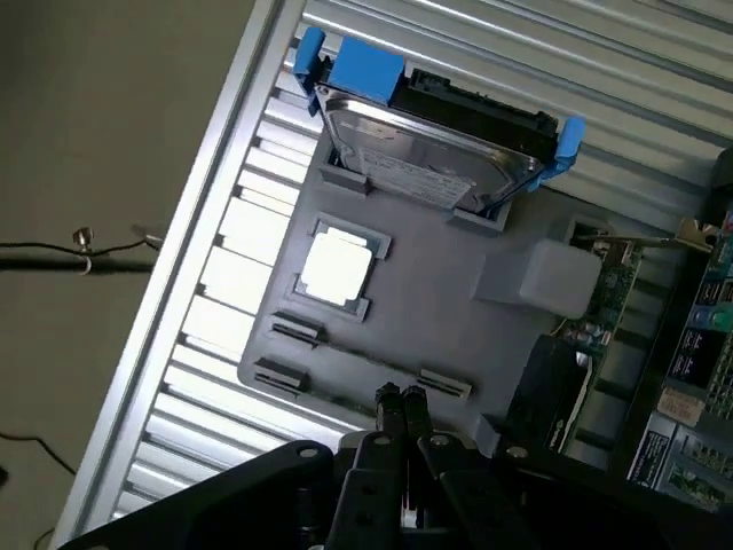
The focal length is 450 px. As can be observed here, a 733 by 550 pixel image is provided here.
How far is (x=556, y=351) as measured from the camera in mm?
270

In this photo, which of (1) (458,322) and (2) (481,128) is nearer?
(2) (481,128)

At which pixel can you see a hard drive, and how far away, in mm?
(431, 149), 197 mm

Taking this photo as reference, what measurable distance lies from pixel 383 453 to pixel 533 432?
19.2cm

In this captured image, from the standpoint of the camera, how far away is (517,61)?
13.12 inches

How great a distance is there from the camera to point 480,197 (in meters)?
0.249

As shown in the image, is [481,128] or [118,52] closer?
[481,128]

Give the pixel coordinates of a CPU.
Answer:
[337, 267]

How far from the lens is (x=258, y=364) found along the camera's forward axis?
1.022 feet

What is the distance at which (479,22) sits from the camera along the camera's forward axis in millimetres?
335

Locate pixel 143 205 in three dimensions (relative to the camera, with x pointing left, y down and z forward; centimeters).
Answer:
(56.8, -19.1, 114.8)

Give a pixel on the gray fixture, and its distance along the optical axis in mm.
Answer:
(448, 311), 325 mm

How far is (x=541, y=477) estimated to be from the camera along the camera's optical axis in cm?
9.5

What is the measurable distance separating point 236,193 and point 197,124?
3.036 ft

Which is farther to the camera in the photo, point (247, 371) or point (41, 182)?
point (41, 182)

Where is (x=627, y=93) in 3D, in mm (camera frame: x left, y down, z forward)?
(-193, -138, 329)

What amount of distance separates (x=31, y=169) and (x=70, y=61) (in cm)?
30.2

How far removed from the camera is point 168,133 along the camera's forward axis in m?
1.149

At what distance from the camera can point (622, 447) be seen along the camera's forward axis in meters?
0.311

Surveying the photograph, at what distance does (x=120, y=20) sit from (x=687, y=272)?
1.400m
